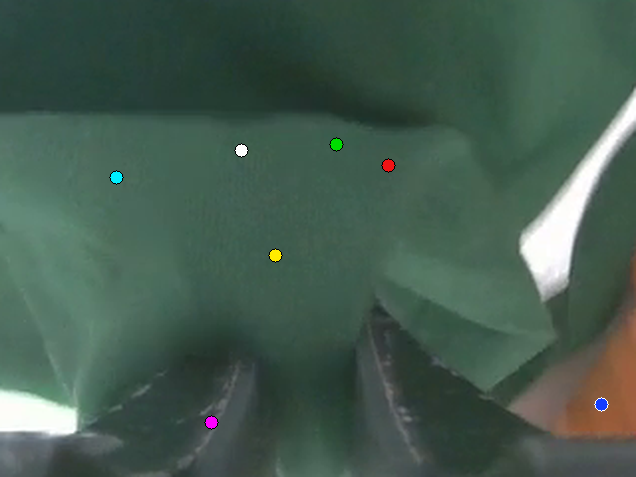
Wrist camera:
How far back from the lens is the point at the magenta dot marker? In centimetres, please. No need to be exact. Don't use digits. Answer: Nine centimetres
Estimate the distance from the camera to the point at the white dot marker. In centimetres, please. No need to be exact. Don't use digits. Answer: Fifteen centimetres
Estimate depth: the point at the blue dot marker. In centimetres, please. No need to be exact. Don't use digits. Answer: Twenty-seven centimetres
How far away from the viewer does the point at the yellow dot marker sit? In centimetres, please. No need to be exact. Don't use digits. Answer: Fourteen centimetres
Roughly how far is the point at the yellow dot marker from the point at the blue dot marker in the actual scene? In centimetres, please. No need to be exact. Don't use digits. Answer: Eighteen centimetres
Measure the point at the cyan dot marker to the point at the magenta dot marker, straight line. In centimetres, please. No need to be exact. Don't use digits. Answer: Six centimetres
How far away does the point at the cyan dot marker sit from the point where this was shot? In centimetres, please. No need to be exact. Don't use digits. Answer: Fourteen centimetres
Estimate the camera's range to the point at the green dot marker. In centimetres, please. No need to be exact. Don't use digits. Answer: Sixteen centimetres
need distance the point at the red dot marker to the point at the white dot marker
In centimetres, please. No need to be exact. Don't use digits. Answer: Three centimetres
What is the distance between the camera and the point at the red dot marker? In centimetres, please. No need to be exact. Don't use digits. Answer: Seventeen centimetres
